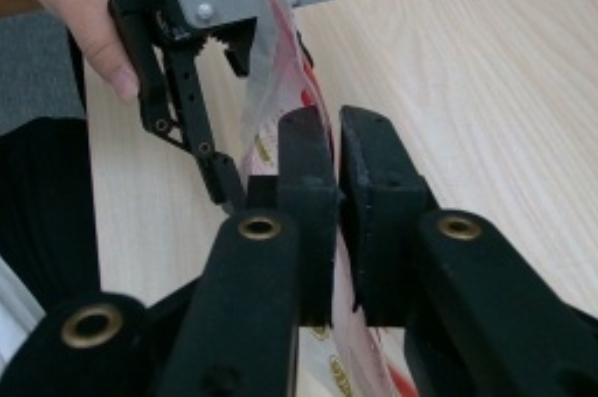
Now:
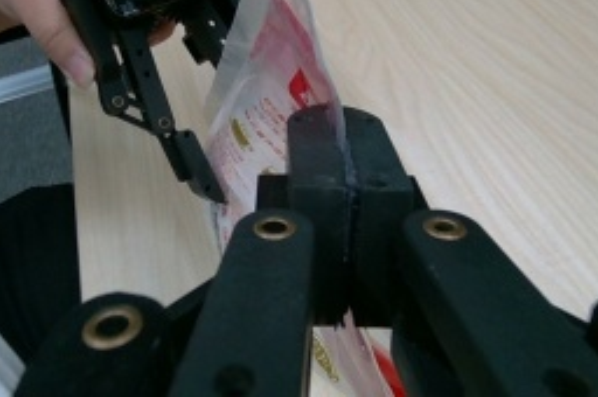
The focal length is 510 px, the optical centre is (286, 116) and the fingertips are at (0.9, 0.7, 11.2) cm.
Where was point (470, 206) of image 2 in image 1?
[489, 201]
